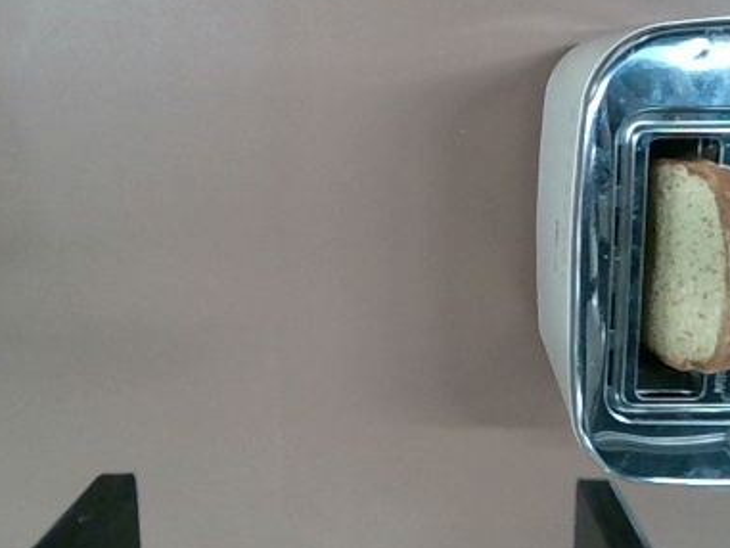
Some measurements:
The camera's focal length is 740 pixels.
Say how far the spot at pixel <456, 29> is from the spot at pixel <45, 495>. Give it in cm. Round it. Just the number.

51

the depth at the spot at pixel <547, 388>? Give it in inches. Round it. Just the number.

23

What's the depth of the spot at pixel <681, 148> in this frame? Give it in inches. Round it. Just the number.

15

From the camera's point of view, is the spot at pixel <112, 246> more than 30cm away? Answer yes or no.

yes

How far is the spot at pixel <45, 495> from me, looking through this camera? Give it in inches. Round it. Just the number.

26

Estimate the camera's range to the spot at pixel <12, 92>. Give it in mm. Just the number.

565

